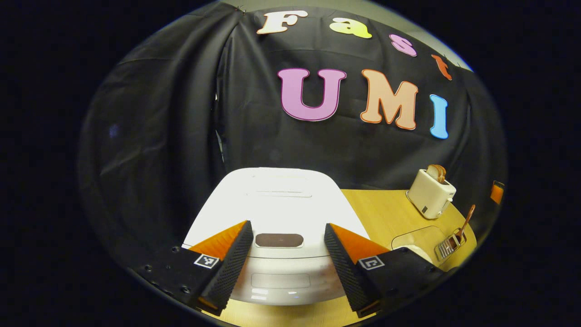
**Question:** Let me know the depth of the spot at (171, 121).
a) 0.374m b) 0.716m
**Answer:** a

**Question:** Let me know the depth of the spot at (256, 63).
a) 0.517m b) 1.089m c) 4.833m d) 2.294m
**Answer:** a

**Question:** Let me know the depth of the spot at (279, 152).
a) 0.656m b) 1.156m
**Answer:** a

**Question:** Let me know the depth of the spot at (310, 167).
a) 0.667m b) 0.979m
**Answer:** a

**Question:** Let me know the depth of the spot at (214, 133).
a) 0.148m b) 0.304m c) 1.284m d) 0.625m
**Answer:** d

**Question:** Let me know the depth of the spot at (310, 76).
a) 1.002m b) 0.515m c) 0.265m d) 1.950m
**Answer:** b

